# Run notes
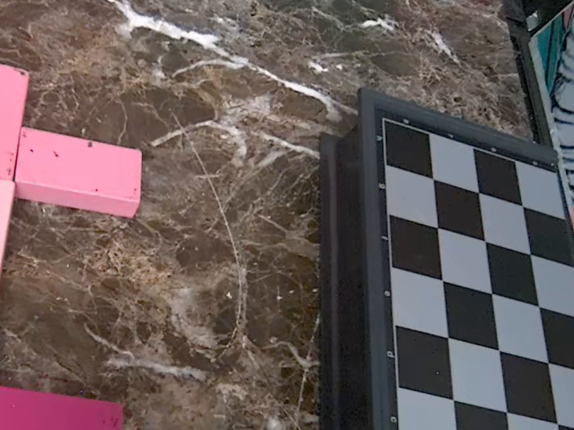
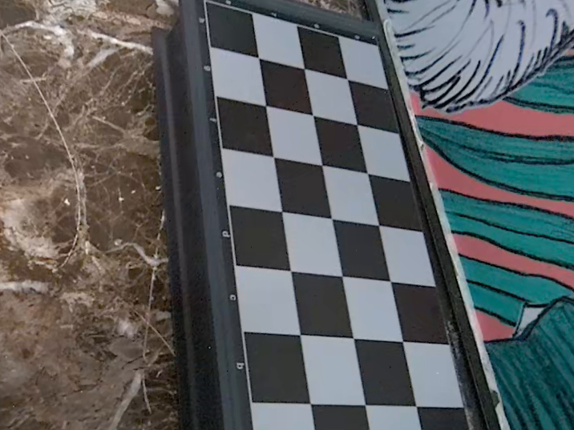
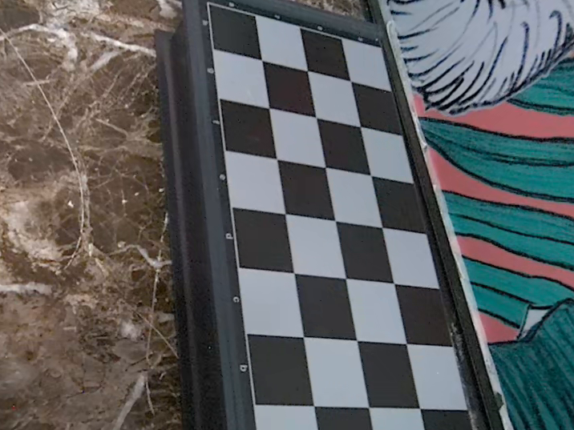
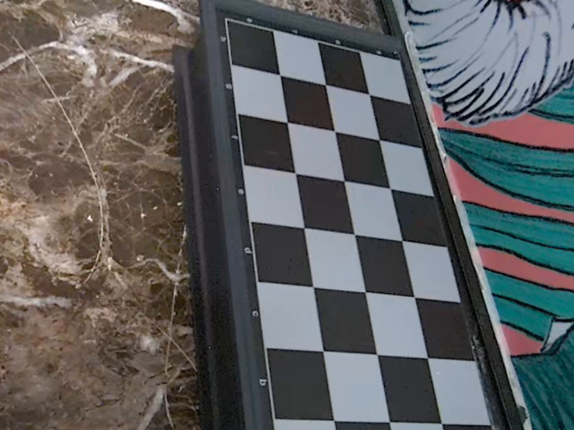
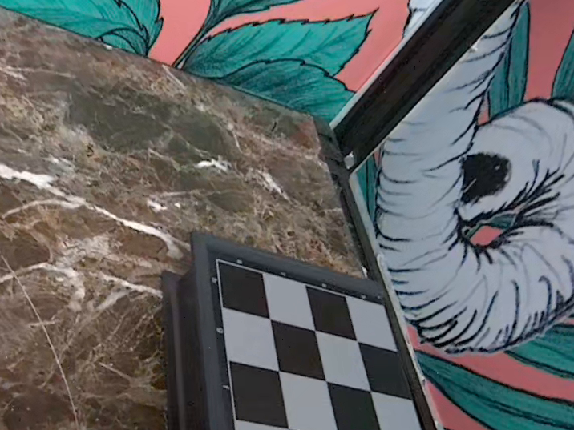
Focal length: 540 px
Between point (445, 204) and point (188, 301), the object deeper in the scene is point (445, 204).
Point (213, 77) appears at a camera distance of 50.7 centimeters.
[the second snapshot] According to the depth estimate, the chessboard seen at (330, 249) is 27.1 centimeters from the camera.
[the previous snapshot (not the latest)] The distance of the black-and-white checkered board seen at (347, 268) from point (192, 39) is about 16.2 centimeters.
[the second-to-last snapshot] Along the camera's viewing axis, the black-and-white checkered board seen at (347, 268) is 27.0 centimeters out.
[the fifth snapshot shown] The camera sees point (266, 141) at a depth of 45.1 centimeters.
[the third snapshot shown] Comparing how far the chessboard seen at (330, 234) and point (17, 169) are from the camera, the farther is the chessboard seen at (330, 234).
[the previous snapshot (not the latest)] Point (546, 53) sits 44.8 centimeters from the camera.
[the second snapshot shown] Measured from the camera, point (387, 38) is 53.9 centimeters away.
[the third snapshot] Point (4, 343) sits 19.7 centimeters from the camera.
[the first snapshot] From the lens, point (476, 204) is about 33.1 centimeters away.
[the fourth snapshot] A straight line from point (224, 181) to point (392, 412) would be 11.8 centimeters long.
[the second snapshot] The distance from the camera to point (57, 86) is 26.8 centimeters.
